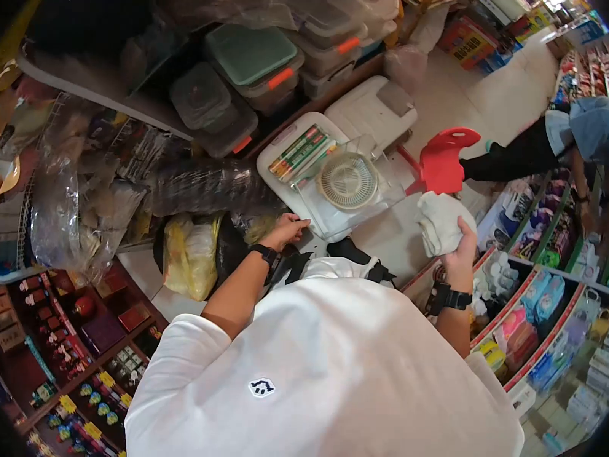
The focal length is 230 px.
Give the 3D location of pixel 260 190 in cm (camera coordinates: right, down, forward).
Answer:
(-17.9, -15.2, 92.1)

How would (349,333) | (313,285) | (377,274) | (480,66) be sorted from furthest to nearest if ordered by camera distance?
(480,66) > (377,274) > (313,285) > (349,333)

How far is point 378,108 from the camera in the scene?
3.571 feet

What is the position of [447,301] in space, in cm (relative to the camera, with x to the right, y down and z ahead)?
(28.4, 14.8, 38.6)

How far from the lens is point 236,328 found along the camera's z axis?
1.229ft

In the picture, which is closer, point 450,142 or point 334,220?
point 334,220

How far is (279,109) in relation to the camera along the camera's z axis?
0.91 m

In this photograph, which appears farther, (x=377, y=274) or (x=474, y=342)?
(x=474, y=342)

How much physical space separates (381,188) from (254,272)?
0.56 m

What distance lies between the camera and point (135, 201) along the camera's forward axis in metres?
0.69

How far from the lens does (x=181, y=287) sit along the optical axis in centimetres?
91.9

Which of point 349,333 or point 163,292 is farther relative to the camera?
point 163,292

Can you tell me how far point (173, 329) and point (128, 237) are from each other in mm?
1027

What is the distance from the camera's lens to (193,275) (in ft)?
2.98

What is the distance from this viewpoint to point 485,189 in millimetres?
1272

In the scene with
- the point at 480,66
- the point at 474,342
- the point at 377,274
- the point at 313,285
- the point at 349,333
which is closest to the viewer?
the point at 349,333

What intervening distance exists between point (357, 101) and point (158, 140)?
986 mm

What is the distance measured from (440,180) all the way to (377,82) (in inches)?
26.22

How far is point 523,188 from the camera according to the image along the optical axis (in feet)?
3.38

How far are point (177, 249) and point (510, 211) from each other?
1878mm

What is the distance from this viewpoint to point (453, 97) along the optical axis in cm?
157.8

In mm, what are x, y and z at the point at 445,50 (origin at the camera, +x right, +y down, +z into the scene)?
(1133, -1422, 1200)

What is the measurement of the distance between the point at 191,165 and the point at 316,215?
0.52 m
